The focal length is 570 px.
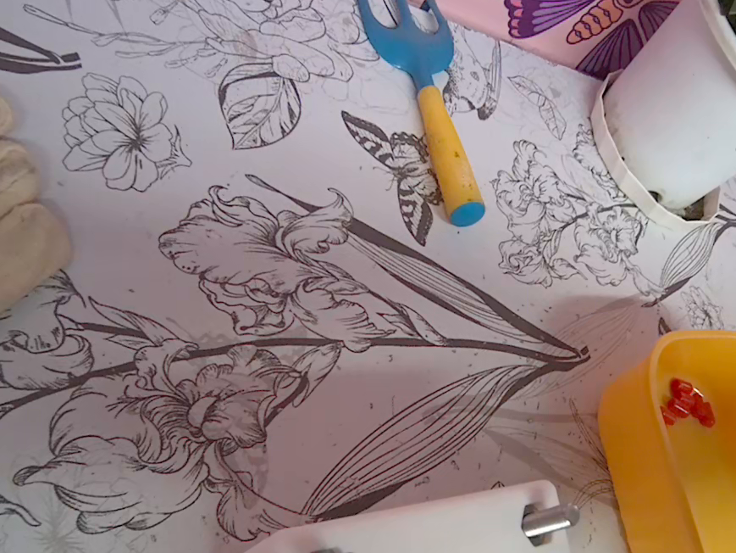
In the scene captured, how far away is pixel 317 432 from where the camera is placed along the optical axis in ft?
0.974

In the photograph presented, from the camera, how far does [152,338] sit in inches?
11.52

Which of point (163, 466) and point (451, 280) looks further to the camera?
point (451, 280)

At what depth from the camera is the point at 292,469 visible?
0.284m

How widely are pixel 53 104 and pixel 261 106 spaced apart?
101 millimetres

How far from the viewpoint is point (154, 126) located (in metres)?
0.345

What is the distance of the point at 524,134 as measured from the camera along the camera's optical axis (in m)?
0.476

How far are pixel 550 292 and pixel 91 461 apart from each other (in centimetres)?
29.2

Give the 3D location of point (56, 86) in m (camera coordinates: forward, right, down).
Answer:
(0.334, -0.145, -0.083)

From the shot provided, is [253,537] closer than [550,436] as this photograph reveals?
Yes

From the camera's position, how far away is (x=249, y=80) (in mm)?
385

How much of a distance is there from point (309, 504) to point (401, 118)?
257 mm

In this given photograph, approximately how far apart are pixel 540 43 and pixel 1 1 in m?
0.414

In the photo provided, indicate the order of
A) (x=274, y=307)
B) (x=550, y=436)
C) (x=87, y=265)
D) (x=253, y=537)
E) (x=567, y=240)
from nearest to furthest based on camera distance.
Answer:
1. (x=253, y=537)
2. (x=87, y=265)
3. (x=274, y=307)
4. (x=550, y=436)
5. (x=567, y=240)

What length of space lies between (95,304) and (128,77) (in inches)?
4.93

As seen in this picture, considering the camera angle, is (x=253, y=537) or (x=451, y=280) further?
(x=451, y=280)

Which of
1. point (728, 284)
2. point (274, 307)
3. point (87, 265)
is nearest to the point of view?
point (87, 265)

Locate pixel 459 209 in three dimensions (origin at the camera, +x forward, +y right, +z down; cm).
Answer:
(37.7, 6.2, -4.1)

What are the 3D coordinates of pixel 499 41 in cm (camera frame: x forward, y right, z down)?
(51.8, 12.0, -19.3)

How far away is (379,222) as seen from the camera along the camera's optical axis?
0.373 meters

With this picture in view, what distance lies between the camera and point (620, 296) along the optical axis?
0.437 metres

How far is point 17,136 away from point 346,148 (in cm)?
16.4

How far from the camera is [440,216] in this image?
1.304 ft
